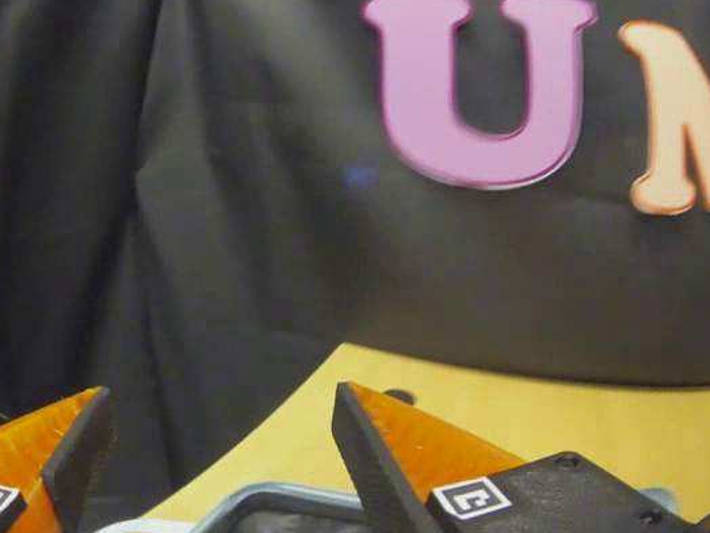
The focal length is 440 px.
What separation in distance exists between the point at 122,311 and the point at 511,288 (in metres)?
0.646

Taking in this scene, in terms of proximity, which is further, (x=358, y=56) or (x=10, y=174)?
(x=358, y=56)

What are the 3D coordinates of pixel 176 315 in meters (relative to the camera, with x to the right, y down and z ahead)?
(-0.323, 0.110, 0.752)

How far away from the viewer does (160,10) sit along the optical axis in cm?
56.8

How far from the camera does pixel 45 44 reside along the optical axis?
406 mm

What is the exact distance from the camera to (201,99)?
0.649 m

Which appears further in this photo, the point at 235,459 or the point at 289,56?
the point at 289,56

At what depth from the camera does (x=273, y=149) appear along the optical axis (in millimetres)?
664

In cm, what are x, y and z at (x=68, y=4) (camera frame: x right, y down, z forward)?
(-38.8, -43.0, 41.3)

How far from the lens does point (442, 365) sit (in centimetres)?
70.4

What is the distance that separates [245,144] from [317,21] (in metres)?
0.260

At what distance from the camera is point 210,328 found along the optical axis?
0.774 metres

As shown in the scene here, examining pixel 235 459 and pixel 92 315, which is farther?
pixel 92 315

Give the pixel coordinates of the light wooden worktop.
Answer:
(579, 425)

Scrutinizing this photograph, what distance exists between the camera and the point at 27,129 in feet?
1.408

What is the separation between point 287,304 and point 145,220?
11.96 inches

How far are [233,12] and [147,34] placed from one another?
153mm

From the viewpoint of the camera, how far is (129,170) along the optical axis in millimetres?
621
